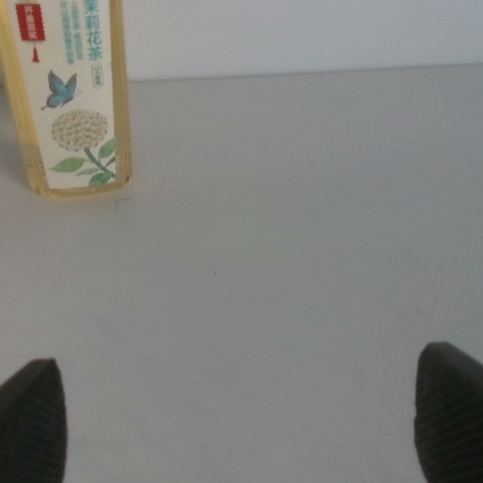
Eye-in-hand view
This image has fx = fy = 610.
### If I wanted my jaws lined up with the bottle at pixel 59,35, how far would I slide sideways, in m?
Probably 0.077 m to the left.

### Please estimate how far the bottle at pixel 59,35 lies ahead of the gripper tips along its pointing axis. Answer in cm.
It's 18.7 cm.

